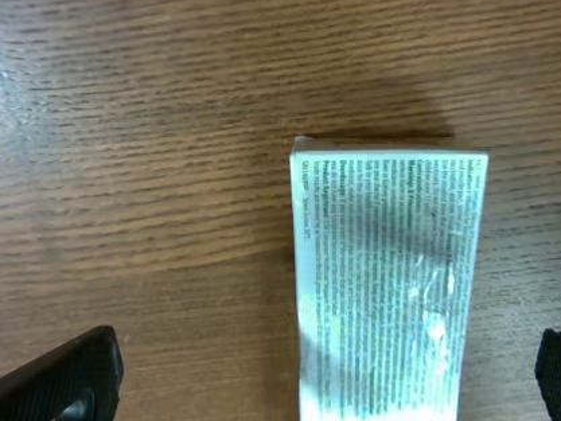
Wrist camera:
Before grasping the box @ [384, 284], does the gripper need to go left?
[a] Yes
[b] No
[b]

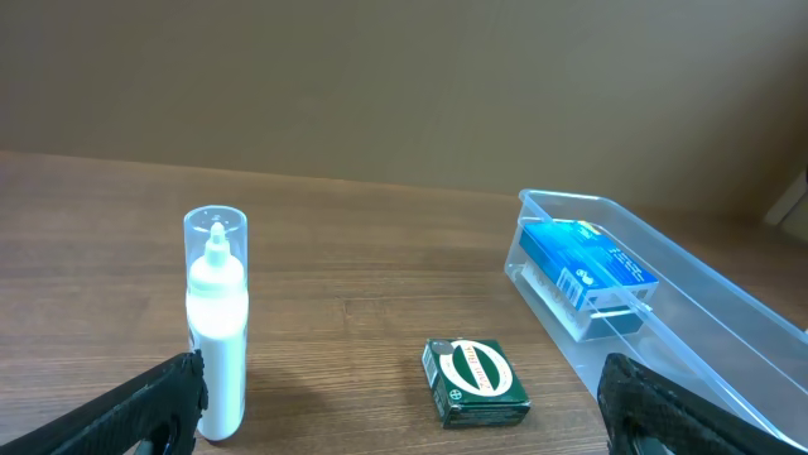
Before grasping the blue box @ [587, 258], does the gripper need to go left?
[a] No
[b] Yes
[a]

